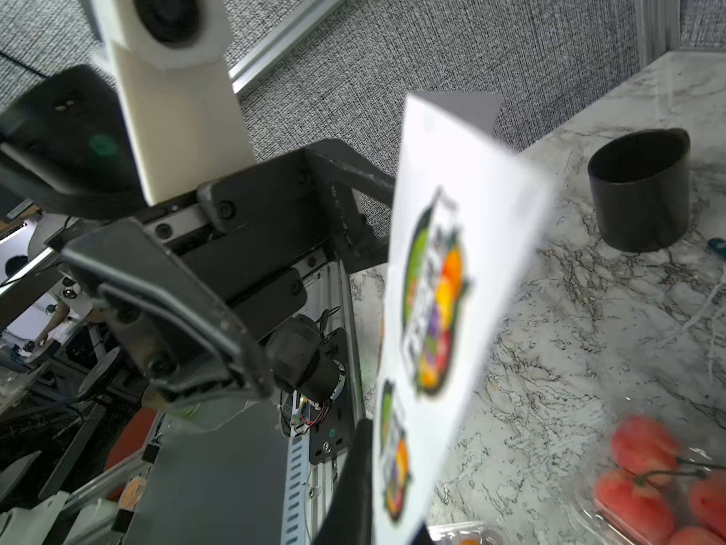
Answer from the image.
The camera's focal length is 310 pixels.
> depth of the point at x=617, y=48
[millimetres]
~573 millimetres
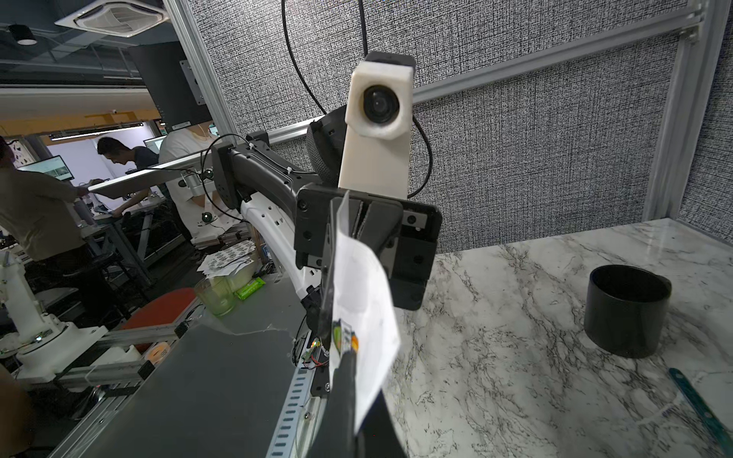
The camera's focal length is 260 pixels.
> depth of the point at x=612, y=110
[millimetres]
~601 millimetres
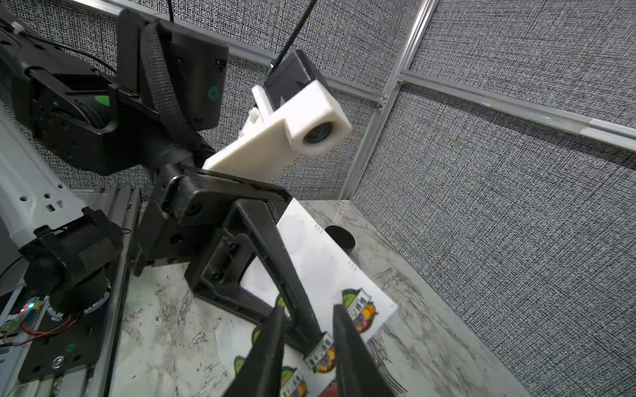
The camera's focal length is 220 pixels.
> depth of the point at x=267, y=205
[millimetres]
~143 millimetres
